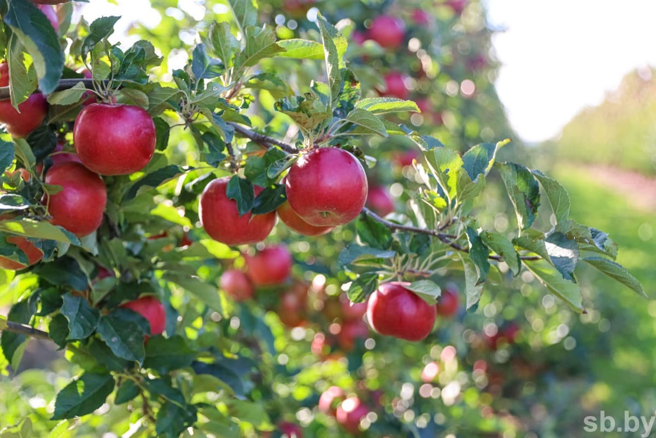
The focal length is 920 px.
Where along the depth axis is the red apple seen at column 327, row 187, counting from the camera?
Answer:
32.4 inches
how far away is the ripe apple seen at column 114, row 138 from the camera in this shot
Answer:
31.7 inches
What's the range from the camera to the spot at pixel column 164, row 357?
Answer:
38.6 inches
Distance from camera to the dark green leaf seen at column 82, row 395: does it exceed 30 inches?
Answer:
Yes
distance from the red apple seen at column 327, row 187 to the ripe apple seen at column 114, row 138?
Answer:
7.5 inches
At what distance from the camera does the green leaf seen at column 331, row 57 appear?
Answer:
32.8 inches
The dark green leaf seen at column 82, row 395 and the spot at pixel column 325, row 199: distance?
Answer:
13.0 inches
